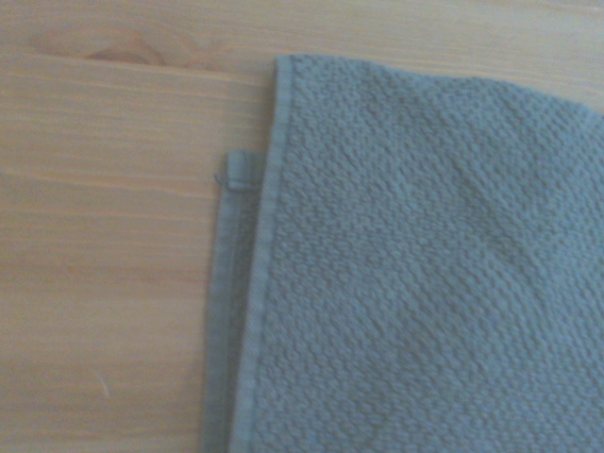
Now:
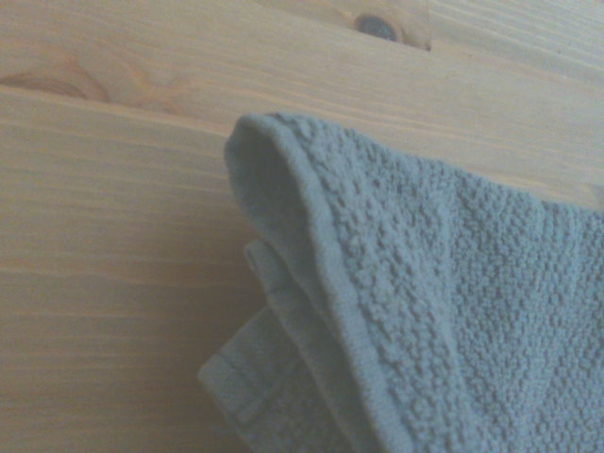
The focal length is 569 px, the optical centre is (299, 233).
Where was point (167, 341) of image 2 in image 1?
[212, 237]
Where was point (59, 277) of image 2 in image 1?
[134, 191]
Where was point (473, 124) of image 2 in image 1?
[486, 58]
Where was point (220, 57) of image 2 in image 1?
[250, 23]
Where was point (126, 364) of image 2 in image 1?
[182, 252]
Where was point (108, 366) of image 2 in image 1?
[169, 253]
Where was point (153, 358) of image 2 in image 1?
[201, 249]
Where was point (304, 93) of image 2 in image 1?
[321, 46]
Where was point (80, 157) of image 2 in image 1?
[146, 106]
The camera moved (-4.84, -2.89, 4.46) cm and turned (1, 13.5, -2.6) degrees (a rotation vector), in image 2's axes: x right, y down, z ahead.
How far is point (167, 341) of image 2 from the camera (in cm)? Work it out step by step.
In image 1: (212, 237)
Lens distortion: small
Corrected for the turn = (212, 237) rotated by (-1, -13.5, 2.6) degrees = (67, 240)
Parallax in y = 240 - 341 = -101 px
Pixels from centre = 240 - 233 = 7 px
Depth = (focal length × move down - pixels from centre × move ahead) / parallax = (569 × (-2.89) - 7 × 4.46) / (-101) = (-1644.41 - 31.22) / (-101) = -1675.63 / (-101) = 16.6 cm
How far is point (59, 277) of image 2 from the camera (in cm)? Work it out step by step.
In image 1: (134, 191)
Lens distortion: small
Corrected for the turn = (134, 191) rotated by (-1, -13.5, 2.6) degrees = (-23, 186)
Parallax in y = 186 - 277 = -91 px
Pixels from centre = 186 - 233 = -47 px
Depth = (focal length × move down - pixels from centre × move ahead) / parallax = (569 × (-2.89) - (-47) × 4.46) / (-91) = (-1644.41 - (-209.62)) / (-91) = -1434.79 / (-91) = 15.8 cm
